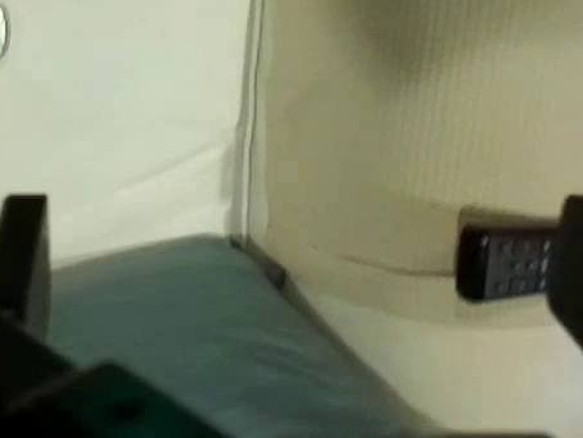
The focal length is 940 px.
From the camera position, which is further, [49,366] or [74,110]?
[74,110]

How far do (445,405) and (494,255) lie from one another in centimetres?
13.2

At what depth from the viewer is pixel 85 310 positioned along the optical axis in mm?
713

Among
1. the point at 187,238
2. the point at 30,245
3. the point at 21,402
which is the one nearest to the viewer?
the point at 21,402

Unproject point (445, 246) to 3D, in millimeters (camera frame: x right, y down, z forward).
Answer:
(106, 18, 703)

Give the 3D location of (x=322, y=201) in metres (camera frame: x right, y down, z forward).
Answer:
(0.023, -0.015, 0.773)

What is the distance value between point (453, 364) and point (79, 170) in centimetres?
32.4

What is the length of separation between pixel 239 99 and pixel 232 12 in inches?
3.03

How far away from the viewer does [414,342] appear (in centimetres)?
73.0

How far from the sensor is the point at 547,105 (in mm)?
684

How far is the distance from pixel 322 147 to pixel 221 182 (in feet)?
0.362

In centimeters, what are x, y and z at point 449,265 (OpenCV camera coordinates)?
(10.8, 3.2, 70.2)

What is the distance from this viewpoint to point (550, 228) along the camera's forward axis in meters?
0.693

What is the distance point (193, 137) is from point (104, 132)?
3.19 inches

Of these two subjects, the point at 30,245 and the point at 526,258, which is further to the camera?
the point at 526,258

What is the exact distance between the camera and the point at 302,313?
824 mm

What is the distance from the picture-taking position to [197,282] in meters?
0.769

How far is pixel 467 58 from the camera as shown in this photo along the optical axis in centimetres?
68.0

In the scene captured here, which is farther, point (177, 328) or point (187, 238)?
point (187, 238)

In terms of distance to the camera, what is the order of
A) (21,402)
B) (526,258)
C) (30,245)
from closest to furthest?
(21,402) → (30,245) → (526,258)

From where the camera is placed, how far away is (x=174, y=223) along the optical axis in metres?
0.820

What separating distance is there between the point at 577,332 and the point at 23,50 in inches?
24.66

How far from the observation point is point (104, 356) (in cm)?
65.9
